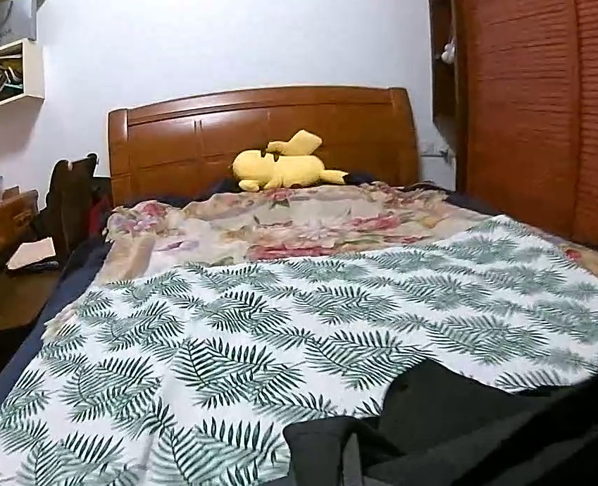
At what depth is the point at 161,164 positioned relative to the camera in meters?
1.877

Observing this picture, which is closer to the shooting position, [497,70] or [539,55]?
[539,55]

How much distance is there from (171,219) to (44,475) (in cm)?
125.2

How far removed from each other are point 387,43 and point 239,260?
1.540m

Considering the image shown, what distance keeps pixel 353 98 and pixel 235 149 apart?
614 millimetres

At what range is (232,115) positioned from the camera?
6.304ft

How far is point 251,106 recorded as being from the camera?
6.349 feet

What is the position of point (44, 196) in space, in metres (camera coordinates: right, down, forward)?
(-1.228, -0.288, 1.860)

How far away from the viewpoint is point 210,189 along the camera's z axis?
5.751 ft

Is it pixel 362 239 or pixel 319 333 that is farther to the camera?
pixel 362 239

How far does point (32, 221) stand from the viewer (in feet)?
5.395

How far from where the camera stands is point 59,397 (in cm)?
55.1

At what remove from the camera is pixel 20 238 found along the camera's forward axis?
1.600 m

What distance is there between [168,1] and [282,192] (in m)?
1.128

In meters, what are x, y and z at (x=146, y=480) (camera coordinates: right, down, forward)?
(-0.167, 0.240, 0.387)

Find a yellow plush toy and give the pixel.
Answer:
(281,167)

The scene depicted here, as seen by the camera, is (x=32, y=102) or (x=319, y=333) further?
(x=32, y=102)

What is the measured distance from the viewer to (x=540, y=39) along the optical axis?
4.005 ft
